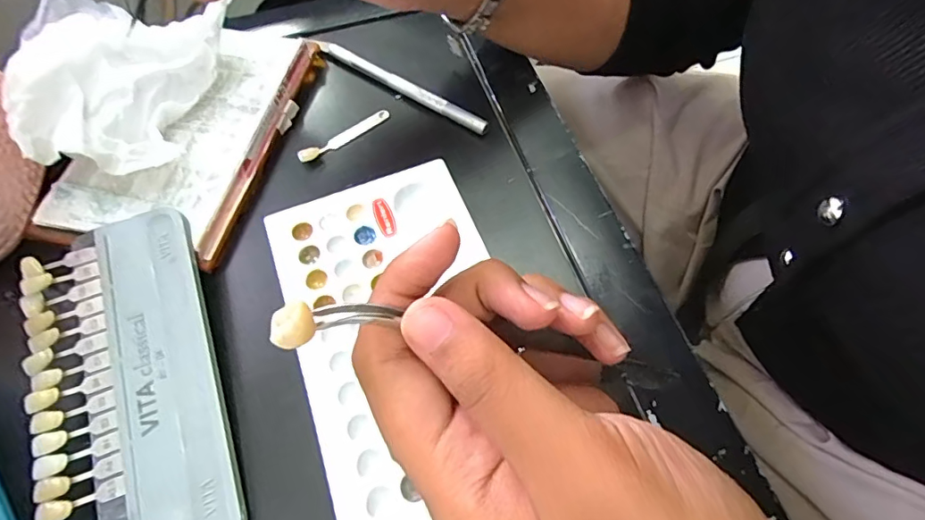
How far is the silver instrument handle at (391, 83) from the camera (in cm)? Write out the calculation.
Endpoints: (316, 41), (487, 130)
True size ≈ 11.4 cm
Size in the image = √((487 - 316)² + (130 - 41)²) = 193 px
Focal length ≈ 500 px
Distance from the camera = focal length · true size / size in the image = 500 · 11.4 / 193 = 29.5 cm
